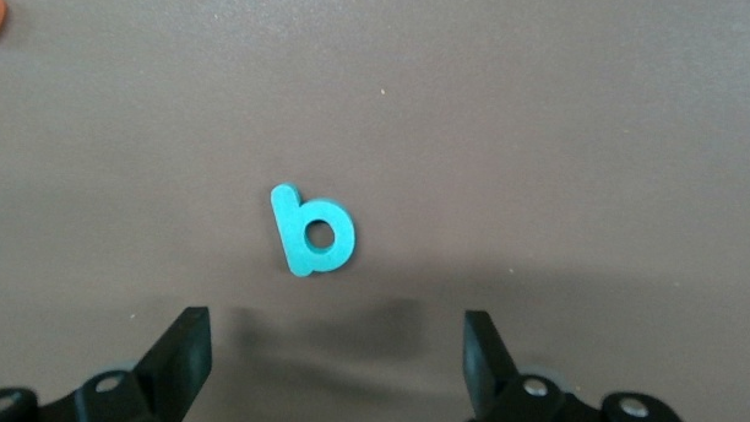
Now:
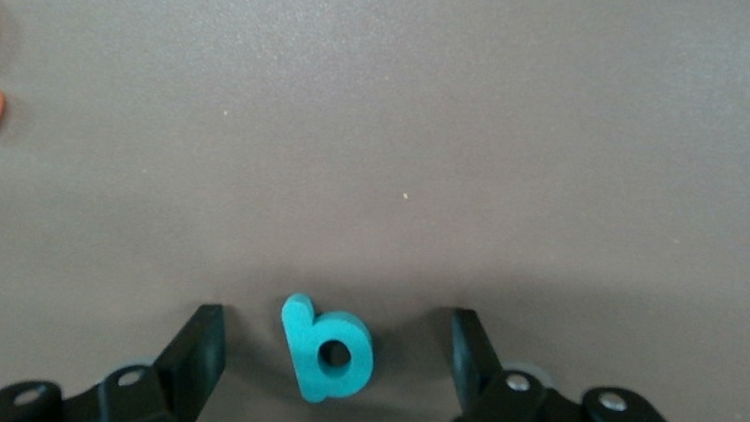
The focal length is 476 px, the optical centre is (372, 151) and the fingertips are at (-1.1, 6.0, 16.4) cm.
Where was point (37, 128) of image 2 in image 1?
[38, 34]
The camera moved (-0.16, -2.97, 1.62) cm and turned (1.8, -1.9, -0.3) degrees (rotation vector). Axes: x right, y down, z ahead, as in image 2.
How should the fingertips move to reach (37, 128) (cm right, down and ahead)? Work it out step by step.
Match in image 1: (38, 34)
Lens distortion: small
Corrected for the turn = (38, 34) rotated by (-1.8, 1.9, 0.3) degrees = (64, 50)
Disparity in y = 50 - 128 = -78 px
Pixels from centre = 50 - 151 = -101 px
Depth = (focal length * move down - pixels from centre * move ahead) / disparity = (476 * (-2.97) - (-101) * 1.62) / (-78) = (-1413.72 - (-163.62)) / (-78) = -1250.1 / (-78) = 16.0 cm
Right of the camera = (x - centre x) * depth / focal length = (37 - 372) * 16.0 / 476 = -11.3 cm
Down from the camera = (y - centre y) * depth / focal length = (128 - 151) * 16.0 / 476 = -0.8 cm
From the fingertips = (right, down, depth) - fingertips = (-11.3, -0.8, 16.0) - (-1.1, 6.0, 16.4) = (-10.2, -6.8, -0.4) cm
Would closing now pinch that exact spot? no
